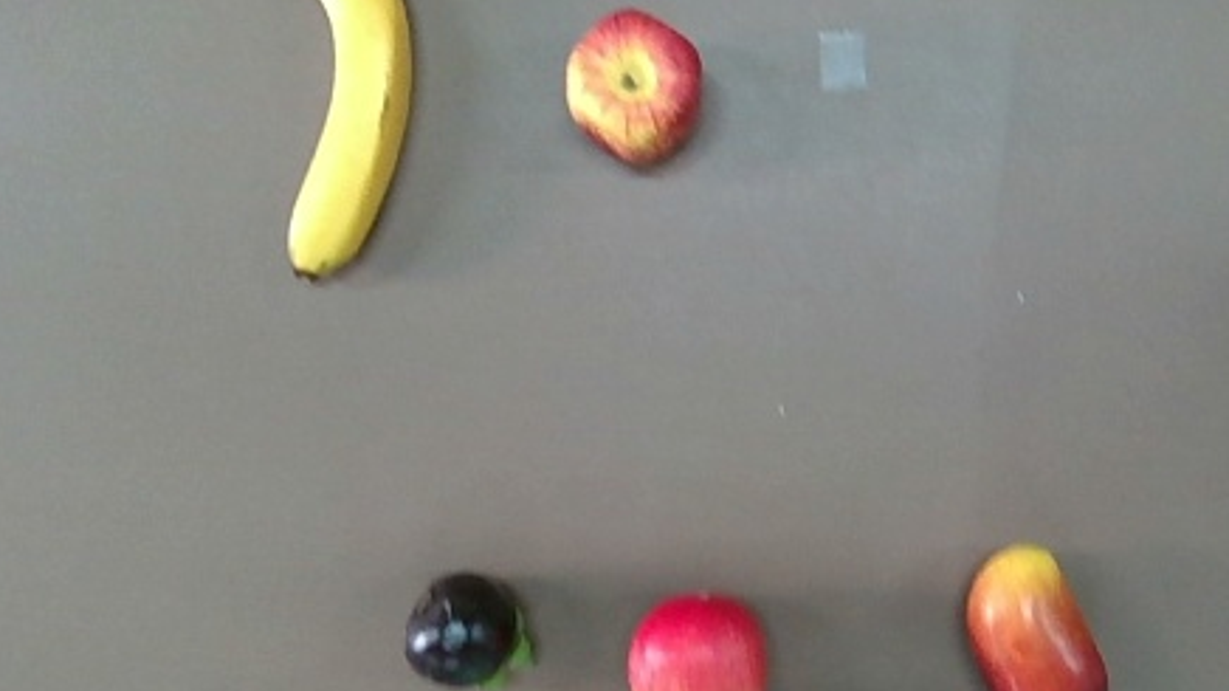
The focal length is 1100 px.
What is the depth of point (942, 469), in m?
0.62
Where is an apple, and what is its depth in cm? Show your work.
Pixel: (632, 66)
Edges: (579, 45), (694, 127)
Span in the image = √((694 − 579)² + (127 − 45)²) = 141 px
Actual span ≈ 6.8 cm
Distance from the camera = focal length × actual span ÷ span in the image = 1100 × 6.8 ÷ 141 = 53.0 cm
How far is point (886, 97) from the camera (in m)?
0.59
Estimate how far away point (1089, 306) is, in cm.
60.3
